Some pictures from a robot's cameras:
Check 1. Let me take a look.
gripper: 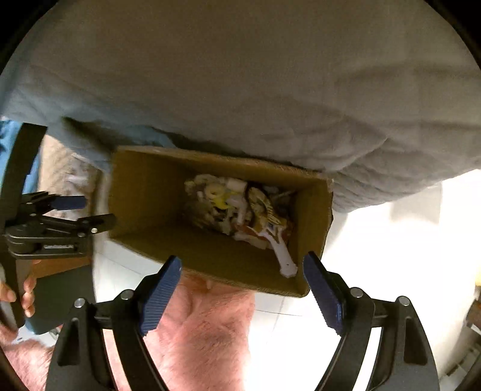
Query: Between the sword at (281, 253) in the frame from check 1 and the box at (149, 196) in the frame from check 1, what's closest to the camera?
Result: The nearer one is the sword.
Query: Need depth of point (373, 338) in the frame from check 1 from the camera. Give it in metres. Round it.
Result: Approximately 0.50 m.
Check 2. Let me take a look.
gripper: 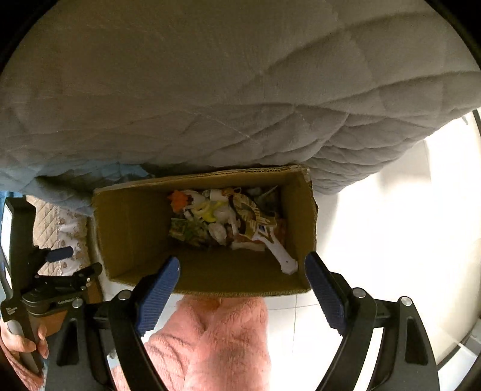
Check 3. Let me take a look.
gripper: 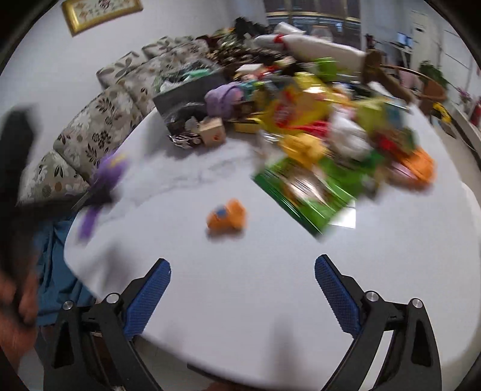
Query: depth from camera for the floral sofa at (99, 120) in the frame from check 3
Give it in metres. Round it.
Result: I'd estimate 0.95 m.
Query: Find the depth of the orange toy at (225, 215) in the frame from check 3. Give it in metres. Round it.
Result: Looks like 0.19 m.
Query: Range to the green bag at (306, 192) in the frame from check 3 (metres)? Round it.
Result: Maybe 0.19 m.
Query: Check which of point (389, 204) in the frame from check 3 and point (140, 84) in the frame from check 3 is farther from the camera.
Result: I think point (140, 84) in the frame from check 3.
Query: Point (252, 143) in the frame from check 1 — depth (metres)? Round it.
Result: 0.22 m or so.
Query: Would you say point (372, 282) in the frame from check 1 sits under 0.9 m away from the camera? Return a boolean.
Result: true
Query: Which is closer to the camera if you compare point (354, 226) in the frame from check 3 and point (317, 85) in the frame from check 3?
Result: Point (354, 226) in the frame from check 3 is closer to the camera.
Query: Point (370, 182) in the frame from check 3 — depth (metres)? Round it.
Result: It's about 0.18 m away.
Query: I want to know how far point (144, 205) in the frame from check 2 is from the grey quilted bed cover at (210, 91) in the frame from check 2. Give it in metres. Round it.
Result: Just about 0.43 m.
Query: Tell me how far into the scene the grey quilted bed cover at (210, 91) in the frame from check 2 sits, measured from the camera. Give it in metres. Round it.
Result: Somewhere near 0.09 m.
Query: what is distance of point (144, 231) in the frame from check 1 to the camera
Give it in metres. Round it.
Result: About 0.39 m from the camera.
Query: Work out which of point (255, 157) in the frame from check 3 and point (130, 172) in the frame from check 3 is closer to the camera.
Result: Point (255, 157) in the frame from check 3, it seems.
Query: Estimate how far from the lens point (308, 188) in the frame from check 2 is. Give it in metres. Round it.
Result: It's about 0.26 m away.
